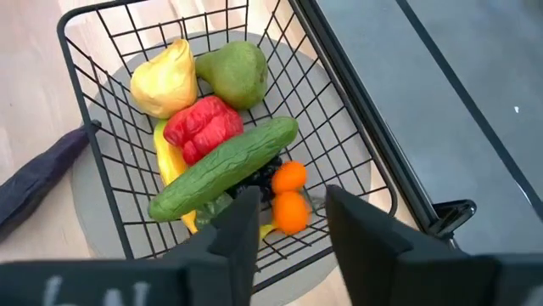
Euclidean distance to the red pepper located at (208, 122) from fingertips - 17.9 cm
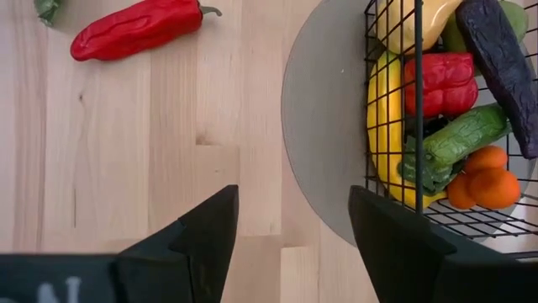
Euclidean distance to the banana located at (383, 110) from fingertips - 22.7 cm
